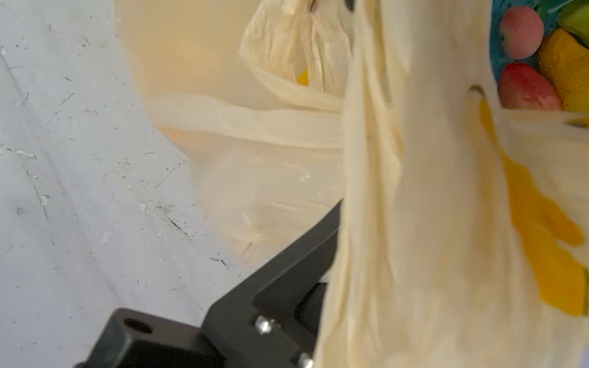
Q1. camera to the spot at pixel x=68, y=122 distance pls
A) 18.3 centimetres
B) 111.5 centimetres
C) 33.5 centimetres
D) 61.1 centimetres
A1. C

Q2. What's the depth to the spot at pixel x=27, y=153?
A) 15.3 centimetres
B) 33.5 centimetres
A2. B

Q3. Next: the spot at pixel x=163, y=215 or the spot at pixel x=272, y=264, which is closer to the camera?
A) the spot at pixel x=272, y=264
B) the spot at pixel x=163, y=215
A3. A

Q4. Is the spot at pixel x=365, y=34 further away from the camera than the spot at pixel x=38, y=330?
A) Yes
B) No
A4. B

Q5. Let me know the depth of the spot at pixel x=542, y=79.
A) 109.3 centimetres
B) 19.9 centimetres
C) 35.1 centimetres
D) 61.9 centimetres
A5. C

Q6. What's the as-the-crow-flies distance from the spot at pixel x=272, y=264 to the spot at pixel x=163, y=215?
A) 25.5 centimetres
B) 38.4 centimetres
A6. A

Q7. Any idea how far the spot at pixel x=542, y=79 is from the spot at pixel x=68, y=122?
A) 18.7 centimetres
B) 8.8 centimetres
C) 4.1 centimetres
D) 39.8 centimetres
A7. D

